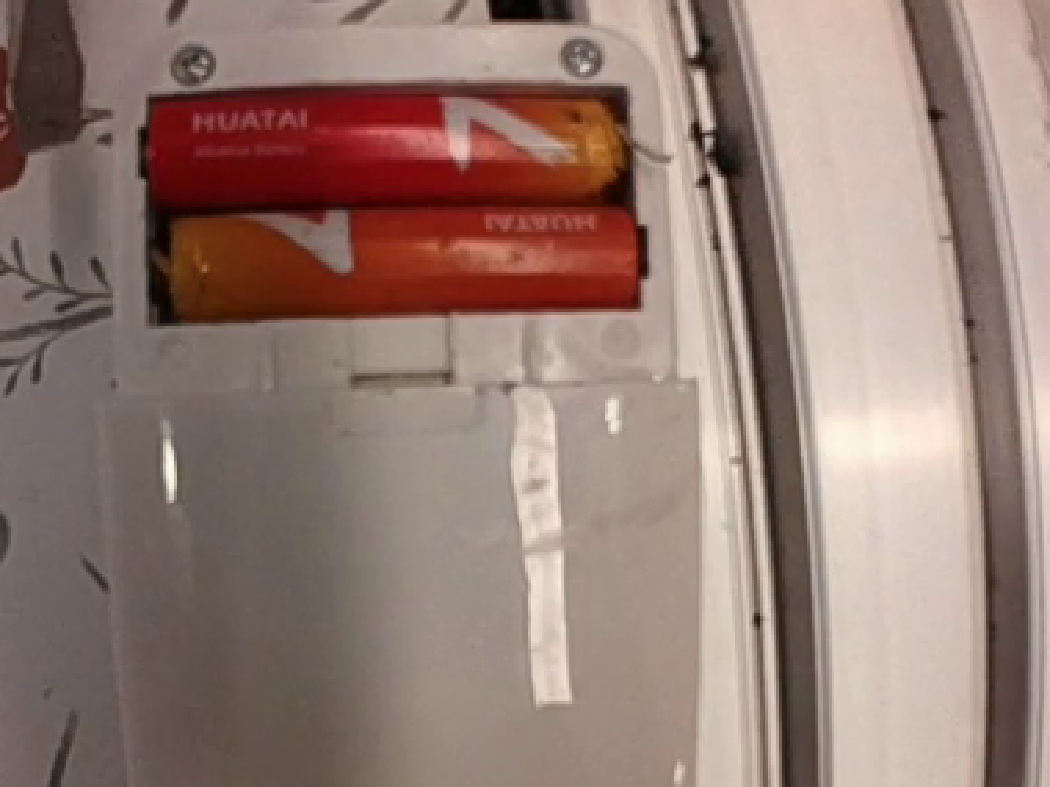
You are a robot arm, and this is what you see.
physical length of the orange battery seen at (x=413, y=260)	4 centimeters
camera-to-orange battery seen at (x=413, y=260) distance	8 centimeters
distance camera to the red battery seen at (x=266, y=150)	8 centimeters
